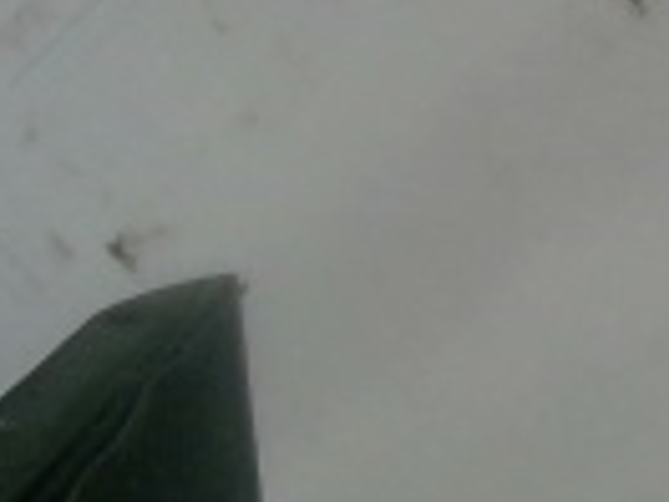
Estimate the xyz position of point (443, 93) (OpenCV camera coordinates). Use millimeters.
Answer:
(22, -31, 221)

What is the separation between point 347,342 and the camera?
236 millimetres

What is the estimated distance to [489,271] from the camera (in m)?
0.225

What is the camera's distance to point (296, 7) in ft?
0.739

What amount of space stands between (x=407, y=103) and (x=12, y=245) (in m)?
0.090

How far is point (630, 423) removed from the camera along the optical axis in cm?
22.3

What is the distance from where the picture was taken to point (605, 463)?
0.743ft

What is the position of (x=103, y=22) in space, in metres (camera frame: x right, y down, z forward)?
(-0.045, -0.046, 0.236)

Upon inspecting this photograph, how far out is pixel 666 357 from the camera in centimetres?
21.9

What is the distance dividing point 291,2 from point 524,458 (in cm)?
10.5

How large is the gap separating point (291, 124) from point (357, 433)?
0.219 feet

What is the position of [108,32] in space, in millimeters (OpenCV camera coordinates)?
(-44, -44, 236)

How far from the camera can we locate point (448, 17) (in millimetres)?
218

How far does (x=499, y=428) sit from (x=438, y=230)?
0.044m

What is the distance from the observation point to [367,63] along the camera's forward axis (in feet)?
0.734

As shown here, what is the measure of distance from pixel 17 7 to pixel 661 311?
144mm

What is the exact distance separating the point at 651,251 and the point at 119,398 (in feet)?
0.512

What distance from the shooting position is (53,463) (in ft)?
0.242
